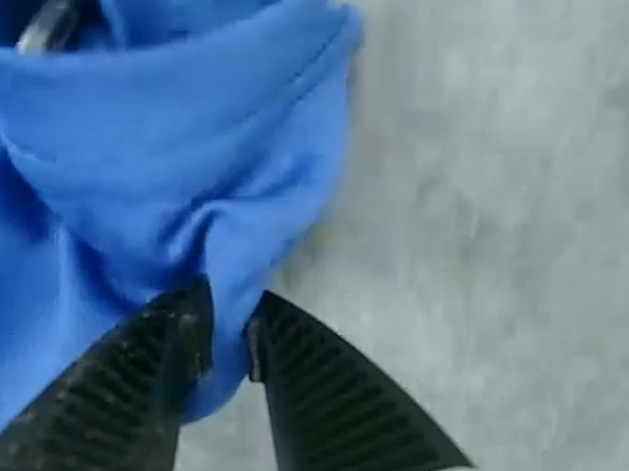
(1) Of the spot at pixel (535,2) and the spot at pixel (459,376), which one is farther from the camera?
Solution: the spot at pixel (459,376)
(2) Of the spot at pixel (358,301) and the spot at pixel (300,168), which one is farther from the camera?
Solution: the spot at pixel (358,301)
(3) dist the spot at pixel (358,301) to the spot at pixel (300,168)? Answer in mm. No need to be exact.
Solution: 66 mm
